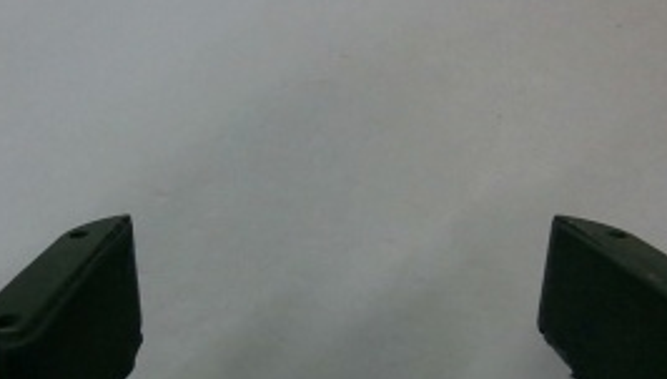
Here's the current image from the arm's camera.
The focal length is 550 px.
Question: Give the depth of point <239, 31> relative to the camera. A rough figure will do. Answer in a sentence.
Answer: The camera is separated from point <239, 31> by 7 in.

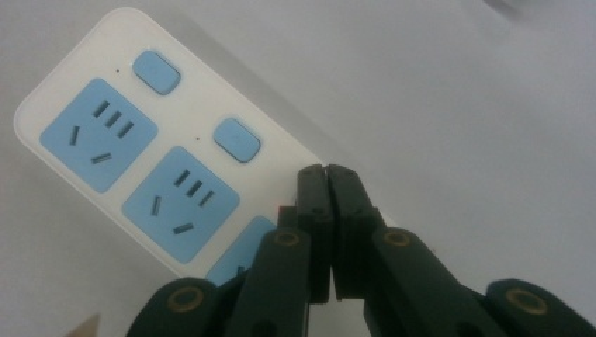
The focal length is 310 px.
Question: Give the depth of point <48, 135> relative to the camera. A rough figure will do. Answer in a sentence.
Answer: The camera is separated from point <48, 135> by 5 in.

